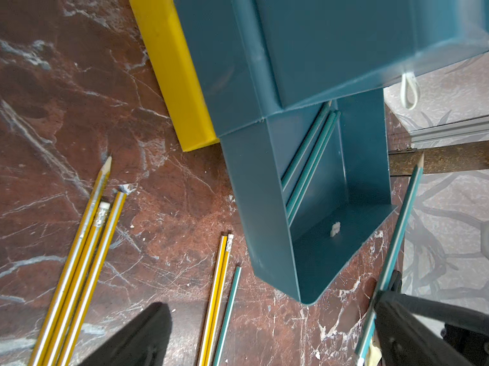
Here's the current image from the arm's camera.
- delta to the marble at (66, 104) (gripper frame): 6 inches to the left, then 3 inches up, then 5 inches forward
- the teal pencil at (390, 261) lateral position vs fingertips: 4 inches to the right
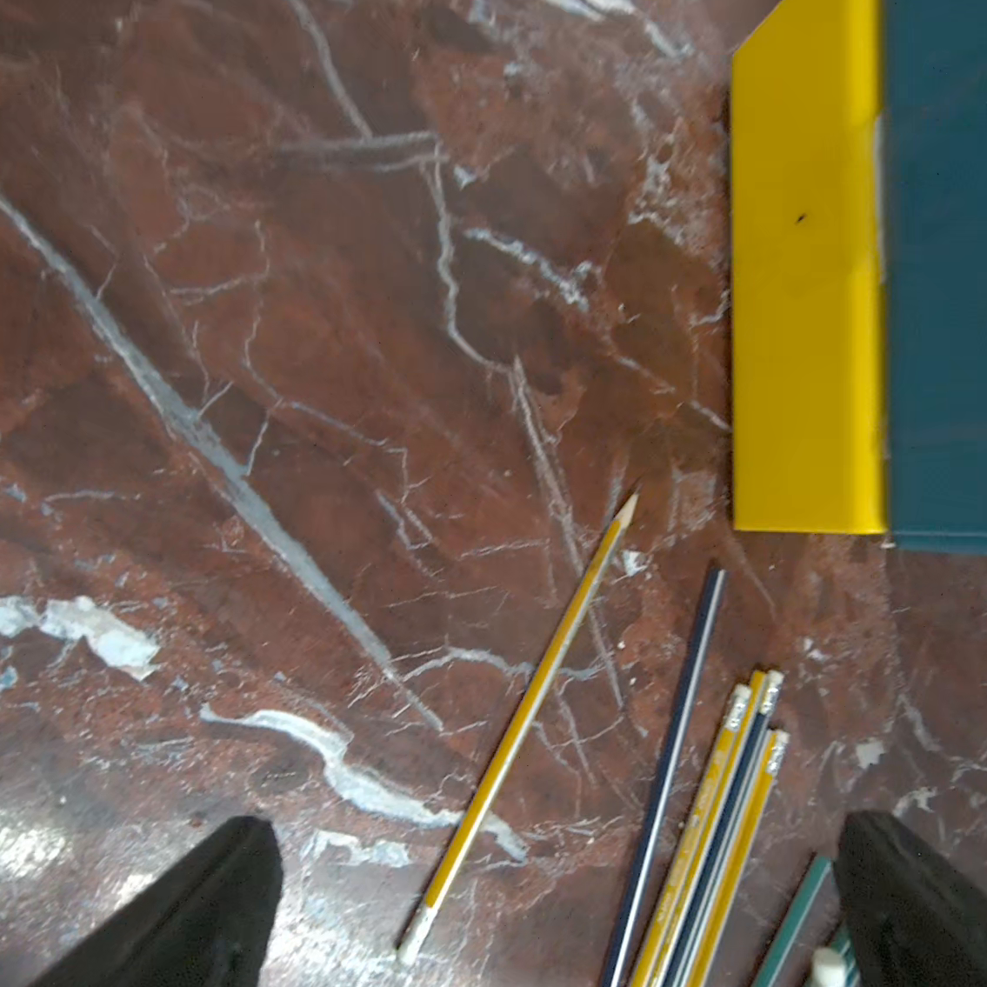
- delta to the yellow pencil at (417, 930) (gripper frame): 2 inches to the left, then 5 inches down, then 2 inches forward
